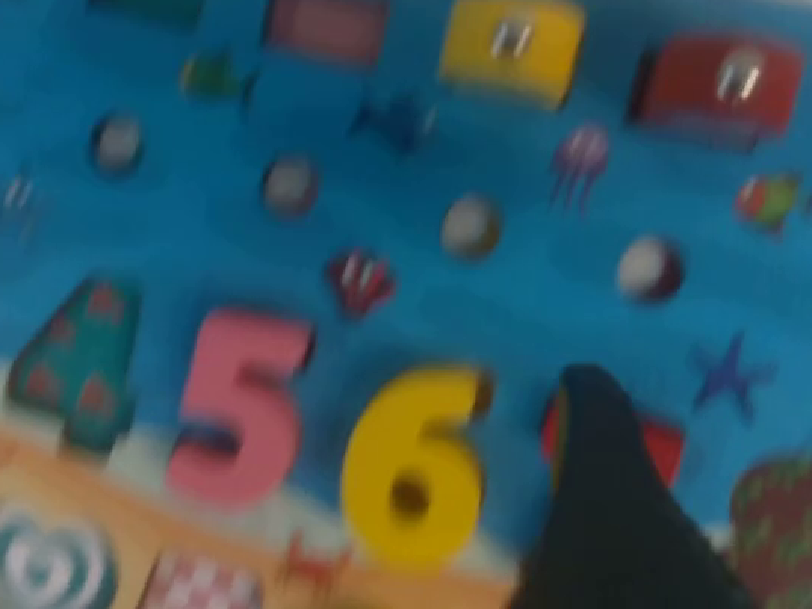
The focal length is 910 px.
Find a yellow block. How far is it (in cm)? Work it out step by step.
Position in the image: (412, 484)
Edge pixels: (407, 568), (419, 369)
Apparent size = sqrt((419 - 407)**2 + (568 - 369)**2) = 199 px
Physical size ~ 4.3 cm
Distance = focal length * physical size / apparent size = 910 * 4.3 / 199 = 19.7 cm
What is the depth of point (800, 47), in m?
0.184
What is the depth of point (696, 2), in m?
0.188
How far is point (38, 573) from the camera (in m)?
0.221
